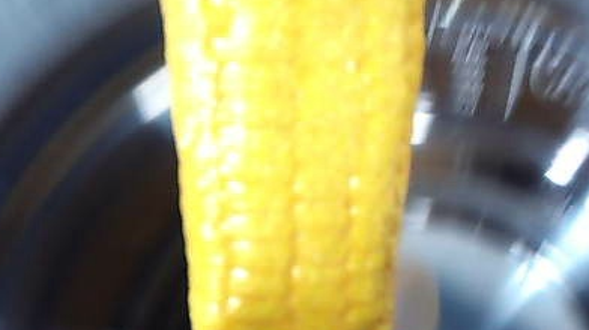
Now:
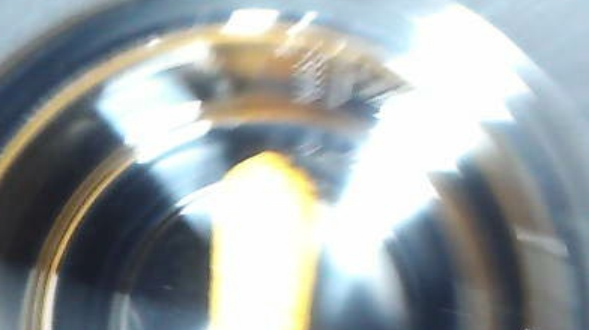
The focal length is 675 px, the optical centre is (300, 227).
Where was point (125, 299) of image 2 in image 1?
out of view
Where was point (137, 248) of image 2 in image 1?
hidden
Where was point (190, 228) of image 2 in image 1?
hidden
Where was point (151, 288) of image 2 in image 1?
out of view
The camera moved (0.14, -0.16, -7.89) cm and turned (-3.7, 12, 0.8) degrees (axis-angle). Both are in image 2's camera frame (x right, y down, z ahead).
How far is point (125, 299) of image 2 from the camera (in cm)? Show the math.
Match in image 1: out of view, so can't triangulate
Depth: about 30.5 cm
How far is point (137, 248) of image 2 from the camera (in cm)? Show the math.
Match in image 1: hidden, so can't triangulate
Depth: about 30.0 cm
